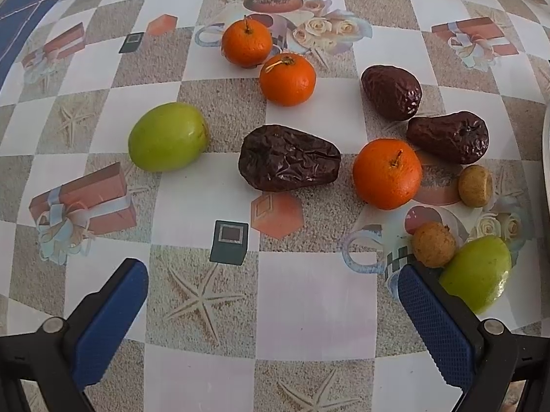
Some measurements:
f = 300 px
To reach the horizontal middle of the picture, the green fruit at (x=168, y=138) must slide right.
direction to move the wrinkled dark fruit at (x=280, y=158) to reach the green fruit at (x=168, y=138), left or right: left
For the green fruit at (x=168, y=138) to get to the orange at (x=386, y=169), it must be dragged across the image to the right.
